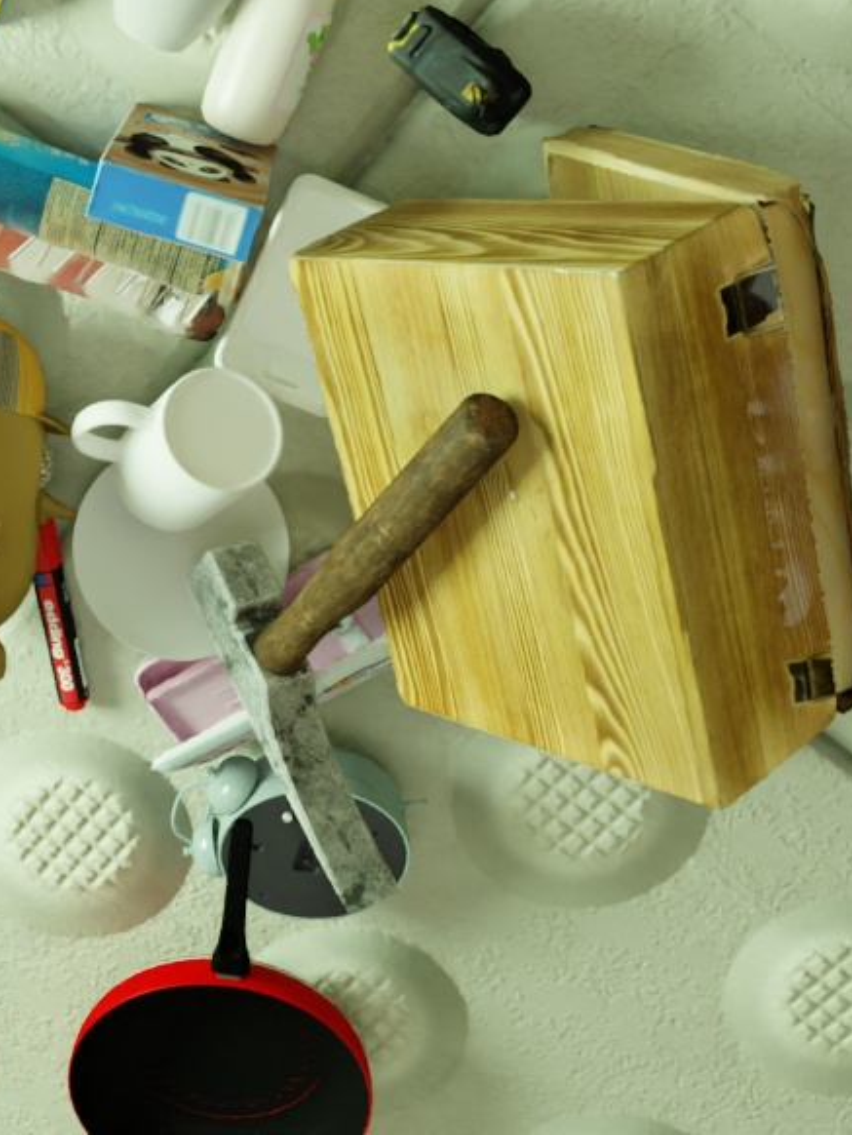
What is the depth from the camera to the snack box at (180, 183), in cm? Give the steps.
Edge pixels: (104, 153), (266, 203)
Physical size across the view ≈ 9.2 cm
Apparent size = √((266 − 104)² + (203 − 153)²) = 170 px
Focal length ≈ 1790 px
Depth = focal length × physical size / apparent size = 1790 × 9.2 / 170 = 96.9 cm
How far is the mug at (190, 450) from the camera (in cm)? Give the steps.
Edge pixels: (125, 504), (274, 401)
Physical size across the view ≈ 10.5 cm
Apparent size = √((274 − 125)² + (504 − 401)²) = 181 px
Depth = focal length × physical size / apparent size = 1790 × 10.5 / 181 = 103.8 cm
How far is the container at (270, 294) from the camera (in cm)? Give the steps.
Edge pixels: (351, 188), (269, 393)
Physical size across the view ≈ 12.8 cm
Apparent size = √((351 − 269)² + (393 − 188)²) = 221 px
Depth = focal length × physical size / apparent size = 1790 × 12.8 / 221 = 103.7 cm
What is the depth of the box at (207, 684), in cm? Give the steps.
Edge pixels: (150, 764), (383, 624)
Physical size across the view ≈ 16.8 cm
Apparent size = √((383 − 150)² + (764 − 624)²) = 272 px
Depth = focal length × physical size / apparent size = 1790 × 16.8 / 272 = 110.6 cm
